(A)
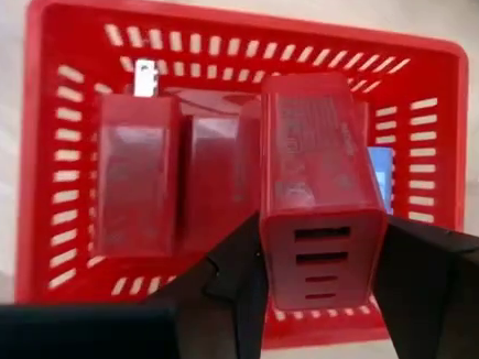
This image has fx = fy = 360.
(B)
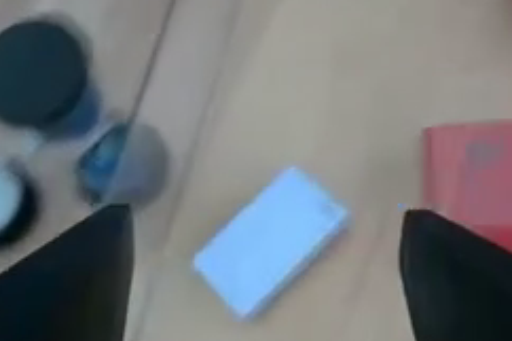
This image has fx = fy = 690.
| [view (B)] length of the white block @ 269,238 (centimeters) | 6.4 |
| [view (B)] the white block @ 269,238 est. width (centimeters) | 3.8 |
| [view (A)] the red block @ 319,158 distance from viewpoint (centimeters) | 8.3 |
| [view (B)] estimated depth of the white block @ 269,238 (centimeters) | 29.1 |
